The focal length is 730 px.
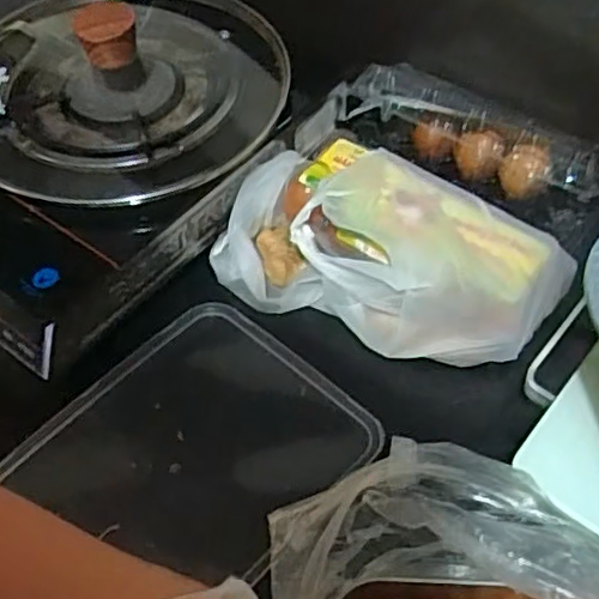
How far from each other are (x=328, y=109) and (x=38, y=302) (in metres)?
0.323

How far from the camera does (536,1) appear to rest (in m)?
0.720

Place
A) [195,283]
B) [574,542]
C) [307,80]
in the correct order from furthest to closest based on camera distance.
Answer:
1. [307,80]
2. [195,283]
3. [574,542]

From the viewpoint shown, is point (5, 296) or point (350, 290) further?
point (350, 290)

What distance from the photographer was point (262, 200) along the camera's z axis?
62.1cm

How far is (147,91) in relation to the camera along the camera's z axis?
0.648m

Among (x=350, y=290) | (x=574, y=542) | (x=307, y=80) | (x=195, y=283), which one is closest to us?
(x=574, y=542)

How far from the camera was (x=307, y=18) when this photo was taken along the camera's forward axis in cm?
84.9

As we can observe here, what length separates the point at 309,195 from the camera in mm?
595

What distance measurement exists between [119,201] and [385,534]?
30.6 centimetres

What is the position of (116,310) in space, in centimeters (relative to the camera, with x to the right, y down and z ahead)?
(-14.2, 0.9, 57.1)

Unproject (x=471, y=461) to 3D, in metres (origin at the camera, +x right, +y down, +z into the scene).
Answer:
(0.097, 0.091, 0.404)

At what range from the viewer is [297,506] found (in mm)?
429

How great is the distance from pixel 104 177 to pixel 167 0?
225mm

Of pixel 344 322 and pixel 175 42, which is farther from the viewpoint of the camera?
pixel 175 42

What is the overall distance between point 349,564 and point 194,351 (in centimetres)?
26.1

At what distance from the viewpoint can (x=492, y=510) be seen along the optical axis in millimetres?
419

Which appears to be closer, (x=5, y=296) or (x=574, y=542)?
(x=574, y=542)

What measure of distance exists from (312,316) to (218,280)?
86 mm

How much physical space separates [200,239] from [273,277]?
2.73 inches

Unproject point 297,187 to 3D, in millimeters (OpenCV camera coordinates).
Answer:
(-1, -91, 602)

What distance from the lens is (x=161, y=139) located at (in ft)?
1.983

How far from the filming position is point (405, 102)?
644 millimetres
